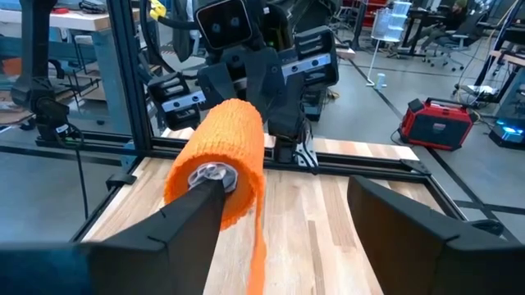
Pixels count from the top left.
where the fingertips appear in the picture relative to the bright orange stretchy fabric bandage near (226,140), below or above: below
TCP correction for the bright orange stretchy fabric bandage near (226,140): left by 2.5 centimetres / up by 2.0 centimetres
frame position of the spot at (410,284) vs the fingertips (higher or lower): lower
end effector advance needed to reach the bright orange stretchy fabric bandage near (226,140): 0.6 centimetres
